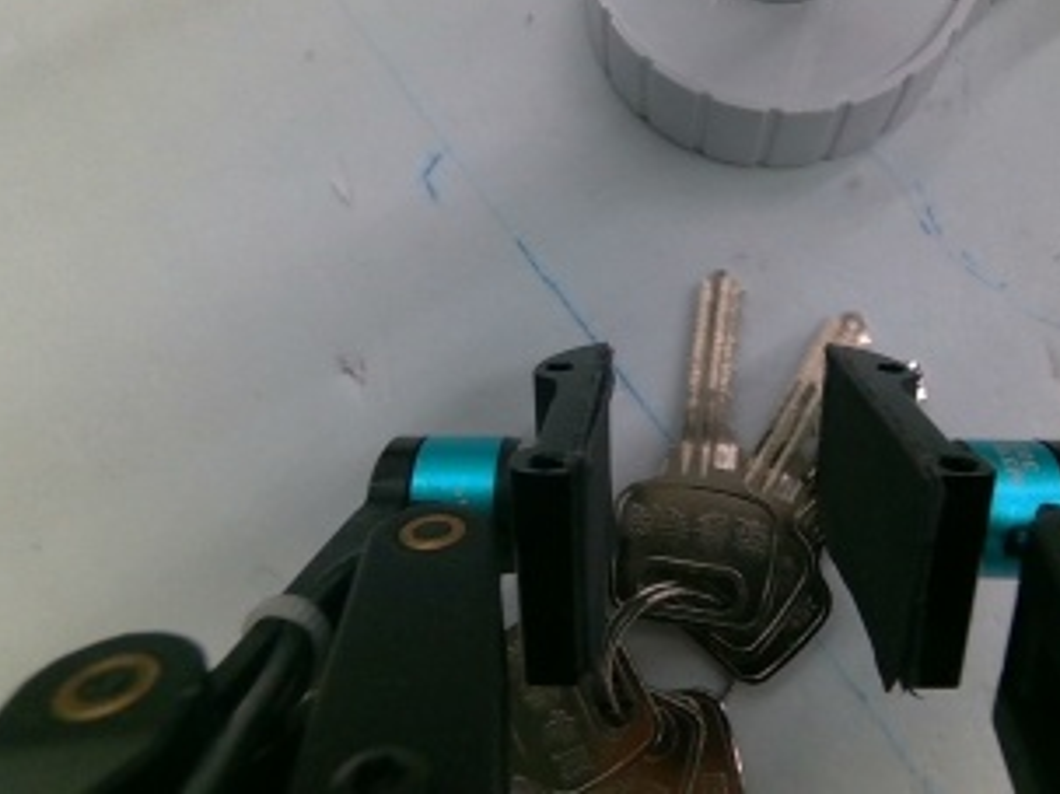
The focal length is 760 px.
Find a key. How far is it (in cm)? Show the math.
Pixel: (697, 526)
Edge pixels: (693, 620), (712, 277)
Size in the image = sqrt((712 - 693)^2 + (620 - 277)^2) = 344 px
Actual size: about 5.0 cm
Depth = focal length * actual size / size in the image = 760 * 5.0 / 344 = 11.0 cm
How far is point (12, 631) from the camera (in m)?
0.107
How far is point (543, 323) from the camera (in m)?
0.115
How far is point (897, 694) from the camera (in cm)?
10.6
